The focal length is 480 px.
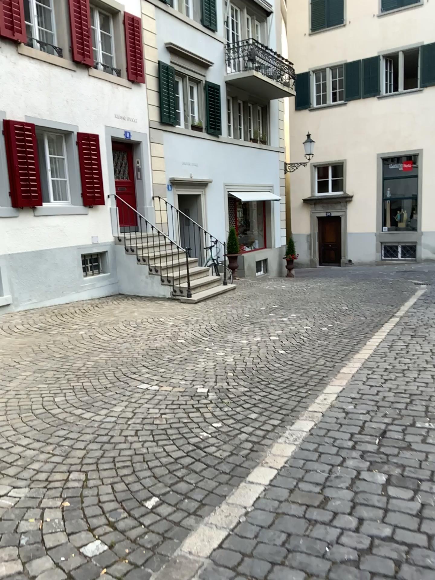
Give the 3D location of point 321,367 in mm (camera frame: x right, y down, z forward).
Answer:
(1015, 773, 4730)

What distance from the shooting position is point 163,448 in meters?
3.06

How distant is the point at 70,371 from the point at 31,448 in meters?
1.64

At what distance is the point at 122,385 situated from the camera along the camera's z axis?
4.29 m

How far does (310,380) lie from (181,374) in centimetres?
122

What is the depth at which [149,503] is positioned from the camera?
2.43 meters

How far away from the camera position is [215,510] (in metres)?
2.37

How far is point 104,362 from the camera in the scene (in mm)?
4961

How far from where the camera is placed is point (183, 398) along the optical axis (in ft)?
13.0

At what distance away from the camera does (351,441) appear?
307 centimetres

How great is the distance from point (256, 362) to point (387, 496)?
8.50ft

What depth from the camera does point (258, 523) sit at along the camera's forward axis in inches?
88.1

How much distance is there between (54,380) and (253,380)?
5.95 feet

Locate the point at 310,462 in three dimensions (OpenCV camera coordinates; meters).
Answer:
(0.54, 1.02, 2.82)

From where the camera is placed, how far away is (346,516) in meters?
2.26

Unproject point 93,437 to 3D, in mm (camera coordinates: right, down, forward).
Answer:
(-839, 996, 3219)

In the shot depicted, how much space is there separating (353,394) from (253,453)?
1325 mm
